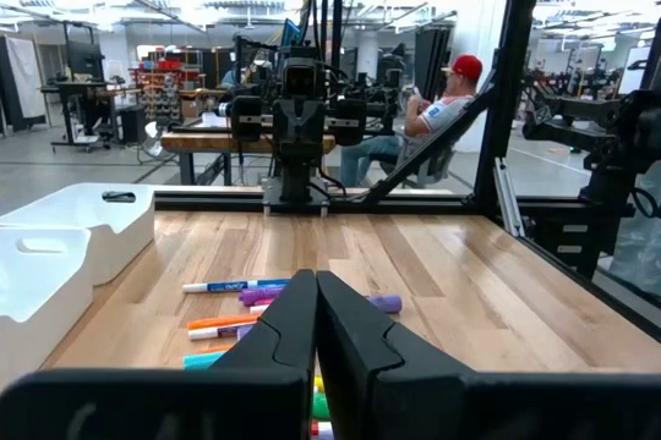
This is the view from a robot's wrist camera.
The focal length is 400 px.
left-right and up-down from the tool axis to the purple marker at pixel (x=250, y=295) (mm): left: 50, then down: 177
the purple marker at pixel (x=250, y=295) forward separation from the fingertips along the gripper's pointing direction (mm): 303
